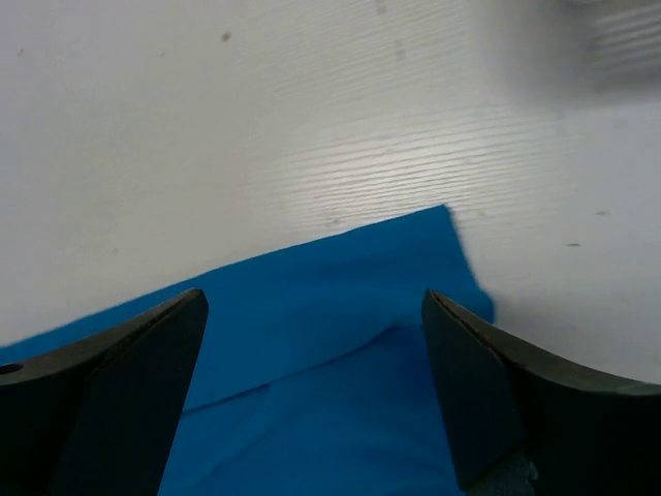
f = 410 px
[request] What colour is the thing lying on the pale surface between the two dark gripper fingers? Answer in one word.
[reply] Blue
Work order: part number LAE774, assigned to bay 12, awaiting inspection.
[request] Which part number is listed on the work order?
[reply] The part number listed is LAE774.
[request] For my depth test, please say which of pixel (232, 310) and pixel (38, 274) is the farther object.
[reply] pixel (38, 274)
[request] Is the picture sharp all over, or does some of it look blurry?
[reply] Some of it looks blurry, including the grey shape in the top right corner.
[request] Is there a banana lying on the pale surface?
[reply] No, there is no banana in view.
